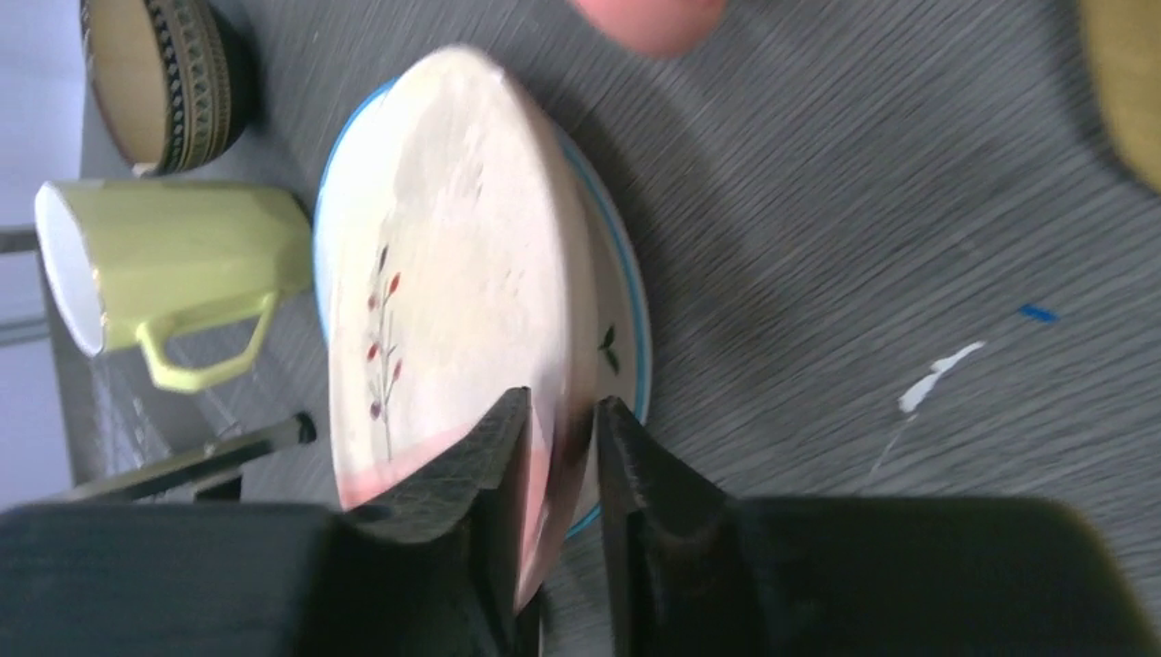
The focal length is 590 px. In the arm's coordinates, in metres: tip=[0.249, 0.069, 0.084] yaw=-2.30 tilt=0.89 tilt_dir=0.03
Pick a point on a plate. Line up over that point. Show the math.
Plate: pixel (622, 308)
Going straight down, the gripper lands at: (561, 407)
Error right in the picture ≈ -0.018 m, after correcting for the viewing angle (in raw pixels, the point is right of the landing spot)
Error up in the picture ≈ 0.013 m
Picture right, in the arm's axes = (cos(yaw), sin(yaw)) = (cos(-2.30), sin(-2.30)) = (-0.666, -0.746)
Picture up, in the arm's axes = (-sin(yaw), cos(yaw)) = (0.746, -0.666)
Move = error right × picture right + error up × picture up = -0.018 × (-0.666, -0.746) + 0.013 × (0.746, -0.666) = (0.022, 0.005) m
Goal = tip + move = (0.249, 0.069) + (0.022, 0.005) = (0.271, 0.074) m
Length of the move = √(0.022² + 0.005²) = 0.023 m
Lined up before the move (within 0.02 m)? 0.023 ≥ 0.02, so no
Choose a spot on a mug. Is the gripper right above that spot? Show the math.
Mug: pixel (175, 256)
Going straight down, the gripper lands at: (561, 407)
Error right in the picture ≈ -0.230 m
Error up in the picture ≈ 0.019 m
Picture right, in the arm's axes = (cos(yaw), sin(yaw)) = (cos(-2.30), sin(-2.30)) = (-0.666, -0.746)
Picture up, in the arm's axes = (-sin(yaw), cos(yaw)) = (0.746, -0.666)
Move = error right × picture right + error up × picture up = -0.230 × (-0.666, -0.746) + 0.019 × (0.746, -0.666) = (0.167, 0.159) m
Goal = tip + move = (0.249, 0.069) + (0.167, 0.159) = (0.416, 0.228) m
Length of the move = √(0.167² + 0.159²) = 0.231 m
Lined up (within 0.02 m)? 0.231 ≥ 0.02, so no
